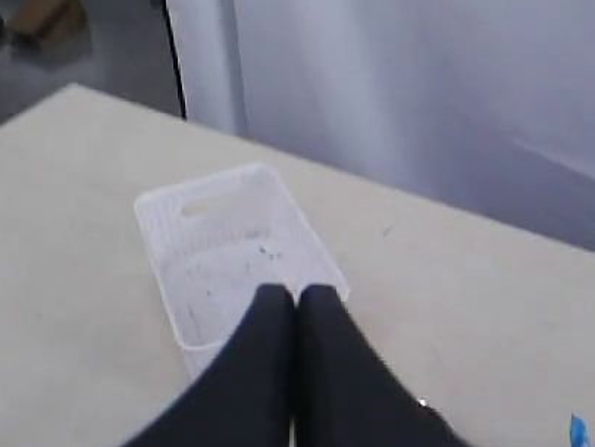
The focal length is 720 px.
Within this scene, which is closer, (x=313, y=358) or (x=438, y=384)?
(x=313, y=358)

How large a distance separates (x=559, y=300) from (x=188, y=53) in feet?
2.563

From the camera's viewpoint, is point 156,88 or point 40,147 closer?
point 40,147

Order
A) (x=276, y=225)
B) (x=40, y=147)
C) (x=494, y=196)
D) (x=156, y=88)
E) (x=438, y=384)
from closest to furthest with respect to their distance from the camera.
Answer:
(x=438, y=384) → (x=276, y=225) → (x=40, y=147) → (x=494, y=196) → (x=156, y=88)

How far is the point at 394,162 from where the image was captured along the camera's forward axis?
1.256 meters

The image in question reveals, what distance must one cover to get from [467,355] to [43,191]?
54.9 centimetres

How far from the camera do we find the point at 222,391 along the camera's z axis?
8.3 centimetres

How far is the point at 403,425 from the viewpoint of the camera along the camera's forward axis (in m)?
0.078

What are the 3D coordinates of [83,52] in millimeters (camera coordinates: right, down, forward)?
(-947, -754, 3125)

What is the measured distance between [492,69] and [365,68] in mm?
204

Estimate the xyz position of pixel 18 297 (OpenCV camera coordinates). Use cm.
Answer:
(-29.0, 7.7, 75.9)

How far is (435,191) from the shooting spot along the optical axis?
1.284m

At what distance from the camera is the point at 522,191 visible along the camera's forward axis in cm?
116.0

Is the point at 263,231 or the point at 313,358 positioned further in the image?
the point at 263,231

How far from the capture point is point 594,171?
1068 millimetres

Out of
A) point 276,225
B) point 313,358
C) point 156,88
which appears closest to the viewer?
point 313,358

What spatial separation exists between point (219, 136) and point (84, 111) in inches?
8.97

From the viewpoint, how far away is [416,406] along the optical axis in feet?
0.272

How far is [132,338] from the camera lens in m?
0.708

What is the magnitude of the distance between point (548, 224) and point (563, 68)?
27.2 centimetres

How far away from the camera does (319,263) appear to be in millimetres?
697

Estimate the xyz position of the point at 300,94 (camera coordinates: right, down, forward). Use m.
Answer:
(0.005, -0.218, 1.213)

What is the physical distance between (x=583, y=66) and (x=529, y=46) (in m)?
0.078
